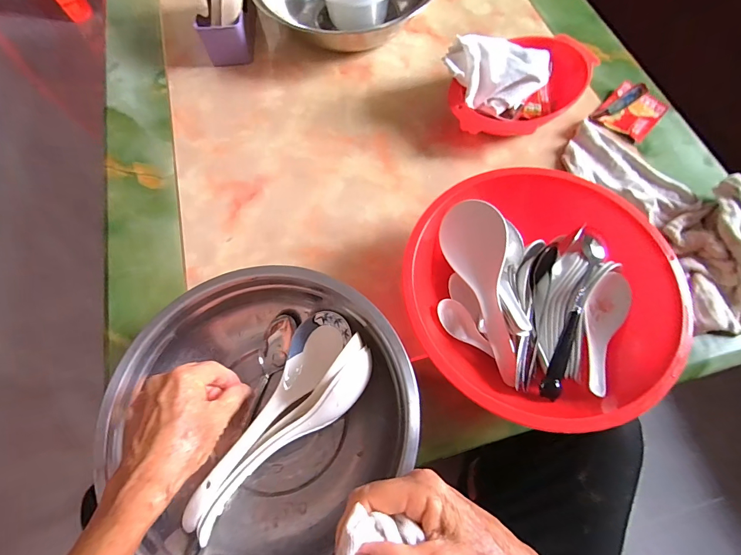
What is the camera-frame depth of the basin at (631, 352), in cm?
36.4
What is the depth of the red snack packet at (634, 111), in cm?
49.8
